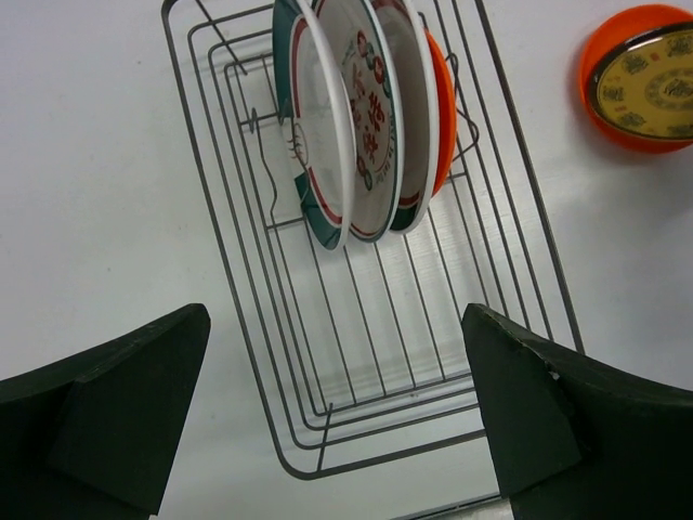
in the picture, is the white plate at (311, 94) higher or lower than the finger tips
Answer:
The white plate at (311, 94) is higher in the picture.
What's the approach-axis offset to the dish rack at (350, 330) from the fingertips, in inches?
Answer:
Something like 5.5in.
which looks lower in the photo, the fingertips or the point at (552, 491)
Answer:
The point at (552, 491) is lower in the photo.
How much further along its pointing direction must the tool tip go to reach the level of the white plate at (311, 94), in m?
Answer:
0.258m.
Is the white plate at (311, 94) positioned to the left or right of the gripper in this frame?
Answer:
The white plate at (311, 94)? left.
